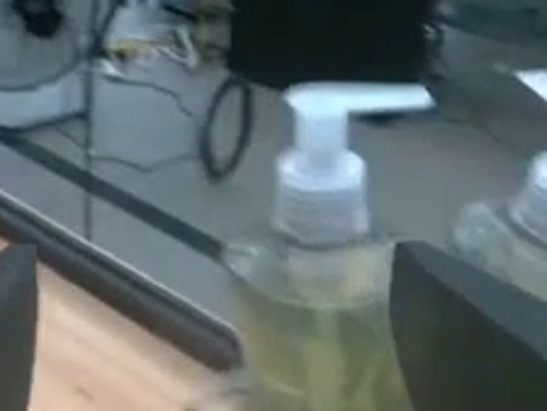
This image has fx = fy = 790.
The camera depth at point (288, 278) is 0.25 meters.
From the lens, point (3, 173) is about 2.05 meters away.
Subtracting the depth of point (504, 183) from that of point (147, 27) gives 0.55 meters.
